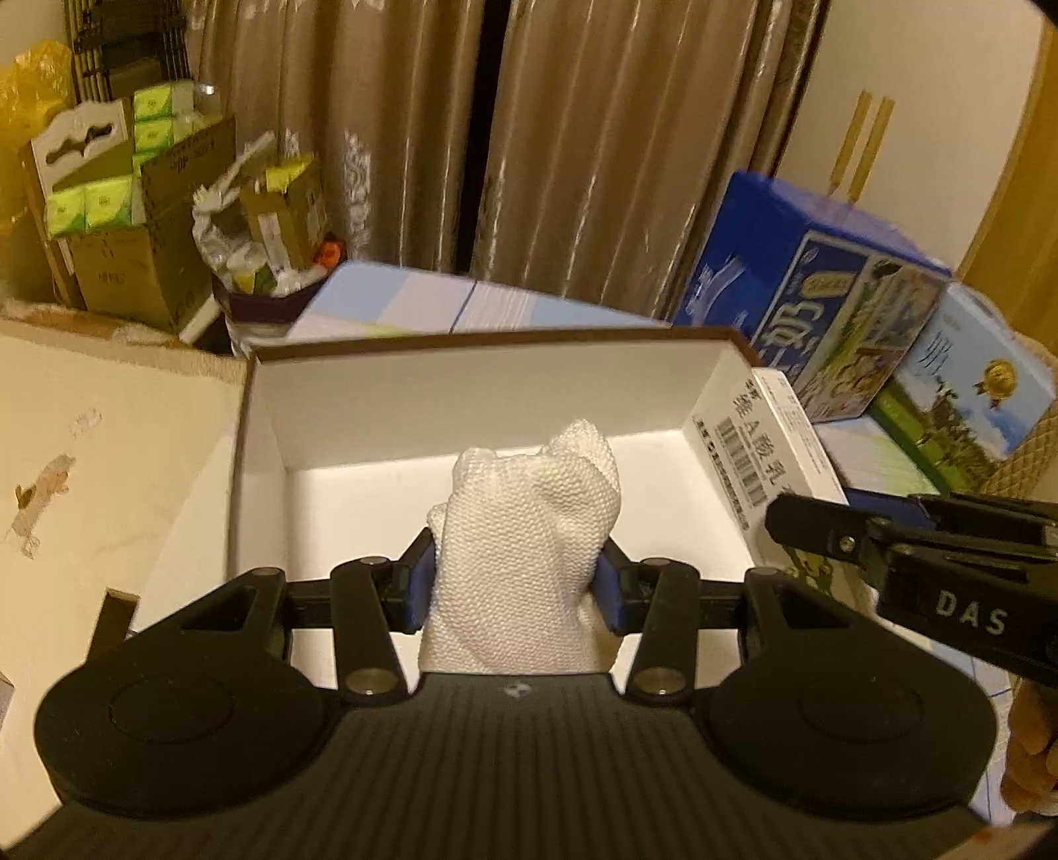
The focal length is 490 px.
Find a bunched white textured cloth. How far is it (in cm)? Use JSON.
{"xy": [529, 523], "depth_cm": 12.6}
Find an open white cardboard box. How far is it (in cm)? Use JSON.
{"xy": [463, 391], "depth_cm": 32.3}
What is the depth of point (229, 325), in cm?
91.0
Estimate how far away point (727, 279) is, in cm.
35.8
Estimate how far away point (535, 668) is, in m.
0.113
